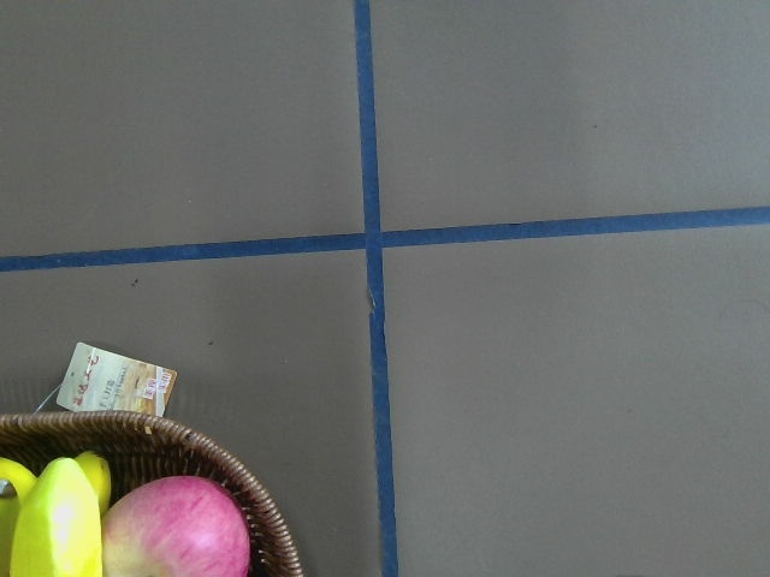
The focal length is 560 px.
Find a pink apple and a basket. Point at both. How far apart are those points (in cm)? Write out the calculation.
Pink apple: at (181, 525), depth ≈ 28.1 cm
Basket: at (146, 447), depth ≈ 34.3 cm
Gap across the image ≈ 4.9 cm
Depth gap = 34.3 - 28.1 = 6.2 cm
Total distance = √(gap across the image² + depth gap²) = √(4.9² + 6.2²) = 7.9 cm
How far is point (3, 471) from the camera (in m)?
0.33
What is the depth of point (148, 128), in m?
0.37
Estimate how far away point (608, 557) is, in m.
0.34
